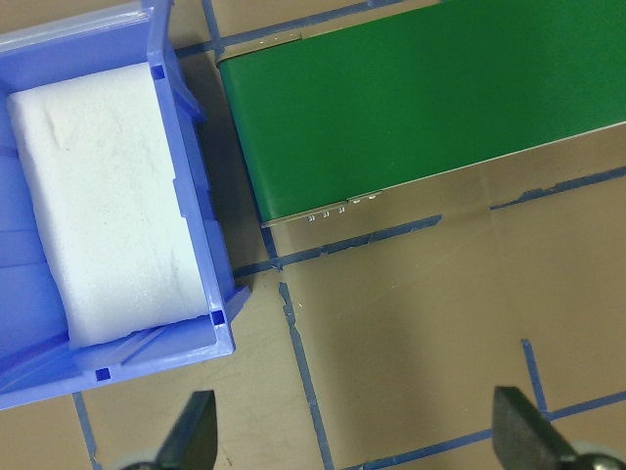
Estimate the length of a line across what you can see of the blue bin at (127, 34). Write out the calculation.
Actual size ≈ 31.4 cm
Edge pixels: (46, 25), (131, 378)
Size in pixels = √((131 − 46)² + (378 − 25)²) = 363 px
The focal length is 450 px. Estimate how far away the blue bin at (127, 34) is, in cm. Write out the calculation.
Depth = focal length × actual size / size in pixels = 450 × 31.4 / 363 = 38.9 cm
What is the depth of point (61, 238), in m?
0.449
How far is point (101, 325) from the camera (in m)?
0.450
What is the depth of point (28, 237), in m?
0.437
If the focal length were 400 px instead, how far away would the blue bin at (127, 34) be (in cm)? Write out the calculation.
Depth = focal length × actual size / size in pixels = 400 × 31.4 / 363 = 34.6 cm
